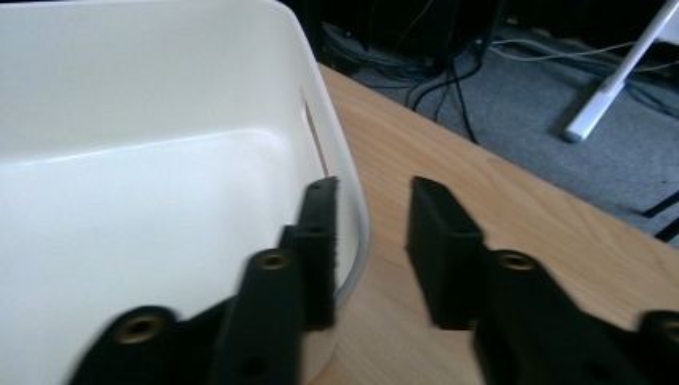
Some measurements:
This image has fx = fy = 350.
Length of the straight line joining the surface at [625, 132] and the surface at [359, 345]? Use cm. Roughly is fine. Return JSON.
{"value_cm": 153}
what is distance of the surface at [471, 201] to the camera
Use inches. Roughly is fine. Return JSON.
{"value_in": 9}
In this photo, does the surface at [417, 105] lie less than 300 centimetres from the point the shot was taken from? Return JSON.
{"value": true}
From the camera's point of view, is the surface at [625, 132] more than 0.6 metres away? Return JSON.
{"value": true}
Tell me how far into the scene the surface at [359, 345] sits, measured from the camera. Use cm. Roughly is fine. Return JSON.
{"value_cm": 17}
